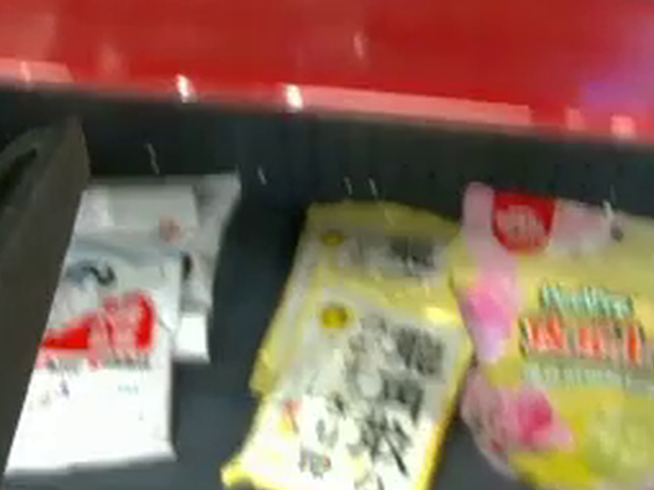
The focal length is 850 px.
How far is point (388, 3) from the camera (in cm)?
23.3
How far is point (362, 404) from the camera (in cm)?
59.2
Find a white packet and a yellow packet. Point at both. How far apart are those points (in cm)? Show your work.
White packet: pixel (96, 419), depth ~ 59.3 cm
Yellow packet: pixel (339, 452), depth ~ 56.8 cm
Offset across the image ~ 17.2 cm
Depth offset = 59.3 - 56.8 = 2.5 cm
Total distance = sqrt(offset across the image**2 + depth offset**2) = sqrt(17.2**2 + 2.5**2) = 17.4 cm
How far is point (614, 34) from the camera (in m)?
0.228
